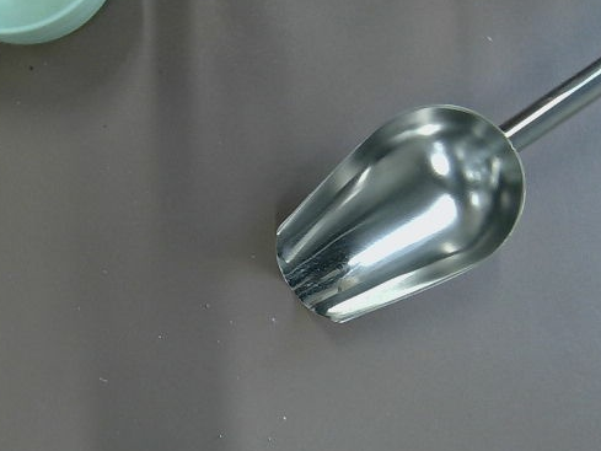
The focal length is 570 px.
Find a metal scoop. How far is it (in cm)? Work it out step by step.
Location: (403, 215)
Opposite edges: (431, 105), (497, 247)
Apparent size = √((497 − 431)² + (247 − 105)²) = 157 px
True size ≈ 9.0 cm
Depth = focal length × true size / apparent size = 570 × 9.0 / 157 = 32.7 cm
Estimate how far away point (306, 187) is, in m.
0.37
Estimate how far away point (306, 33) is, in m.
0.37
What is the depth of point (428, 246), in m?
0.34
